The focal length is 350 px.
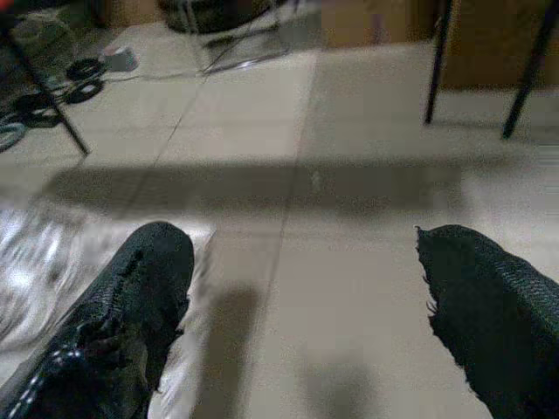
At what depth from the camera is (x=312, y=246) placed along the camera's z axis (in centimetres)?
93.1

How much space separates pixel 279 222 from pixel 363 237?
24.4cm

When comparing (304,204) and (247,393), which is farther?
(304,204)

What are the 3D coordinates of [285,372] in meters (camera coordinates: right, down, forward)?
(0.018, 0.355, 0.750)

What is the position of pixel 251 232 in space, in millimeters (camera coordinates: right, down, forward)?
(-75, 69, 998)

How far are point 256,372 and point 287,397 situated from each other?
3.43 inches

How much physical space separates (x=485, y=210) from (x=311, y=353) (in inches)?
22.92

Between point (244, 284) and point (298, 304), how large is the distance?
0.15m

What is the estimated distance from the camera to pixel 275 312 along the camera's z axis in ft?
2.75

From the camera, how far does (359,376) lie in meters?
0.71

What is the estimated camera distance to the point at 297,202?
1039 millimetres

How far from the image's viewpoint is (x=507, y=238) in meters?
0.84

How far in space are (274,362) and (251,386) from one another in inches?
2.66

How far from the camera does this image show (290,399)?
0.71 m

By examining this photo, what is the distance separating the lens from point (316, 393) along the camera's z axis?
0.71m

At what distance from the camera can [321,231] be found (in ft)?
3.13

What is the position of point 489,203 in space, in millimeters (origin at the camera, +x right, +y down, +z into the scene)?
(565, -14, 910)

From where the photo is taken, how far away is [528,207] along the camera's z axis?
88.1 centimetres

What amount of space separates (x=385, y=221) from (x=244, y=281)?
0.41 m
